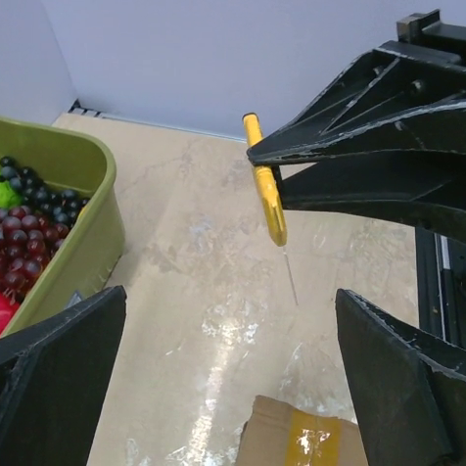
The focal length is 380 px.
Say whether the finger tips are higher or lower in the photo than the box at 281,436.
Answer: Higher.
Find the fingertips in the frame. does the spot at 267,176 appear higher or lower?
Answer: Higher.
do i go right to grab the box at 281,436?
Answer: Yes.
